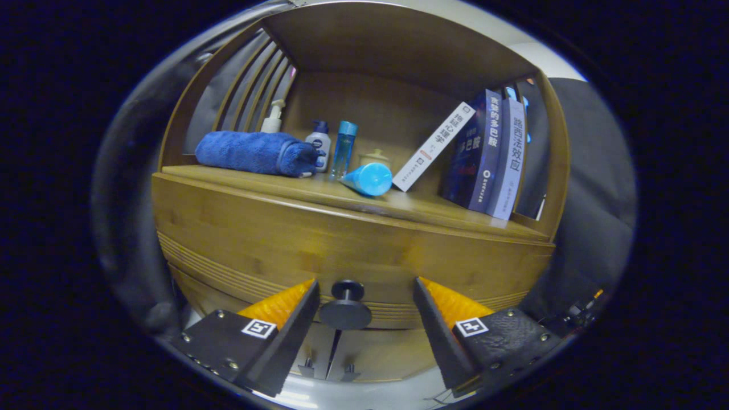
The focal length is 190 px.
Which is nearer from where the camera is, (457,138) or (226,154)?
(226,154)

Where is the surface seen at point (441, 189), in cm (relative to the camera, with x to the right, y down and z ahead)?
(18.7, -6.7, 45.2)

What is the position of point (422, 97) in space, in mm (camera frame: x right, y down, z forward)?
(152, -377, 418)

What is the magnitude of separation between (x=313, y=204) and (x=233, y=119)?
301mm

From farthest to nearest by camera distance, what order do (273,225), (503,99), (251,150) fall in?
(503,99) → (251,150) → (273,225)

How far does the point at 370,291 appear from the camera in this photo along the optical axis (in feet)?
0.46

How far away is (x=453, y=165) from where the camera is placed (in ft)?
1.25

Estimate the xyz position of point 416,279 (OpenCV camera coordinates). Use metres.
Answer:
(0.038, 0.062, 0.137)

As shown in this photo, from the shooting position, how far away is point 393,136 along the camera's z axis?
0.45m

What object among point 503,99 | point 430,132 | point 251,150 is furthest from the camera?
point 430,132

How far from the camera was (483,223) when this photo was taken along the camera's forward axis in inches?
6.04

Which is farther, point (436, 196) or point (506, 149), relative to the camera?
point (436, 196)

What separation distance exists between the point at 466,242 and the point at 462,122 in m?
0.28

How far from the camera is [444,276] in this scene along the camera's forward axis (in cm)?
14.4

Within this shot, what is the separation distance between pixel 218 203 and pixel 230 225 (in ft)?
0.08

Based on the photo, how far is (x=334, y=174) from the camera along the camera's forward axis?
1.318 feet

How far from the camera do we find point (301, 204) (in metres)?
0.12

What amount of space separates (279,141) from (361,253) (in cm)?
17.3

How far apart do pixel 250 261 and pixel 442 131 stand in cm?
35.6

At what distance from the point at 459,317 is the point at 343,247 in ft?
0.31

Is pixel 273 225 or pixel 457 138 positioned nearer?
pixel 273 225

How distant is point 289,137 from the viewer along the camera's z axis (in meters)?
0.20

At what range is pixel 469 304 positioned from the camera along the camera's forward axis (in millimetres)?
92
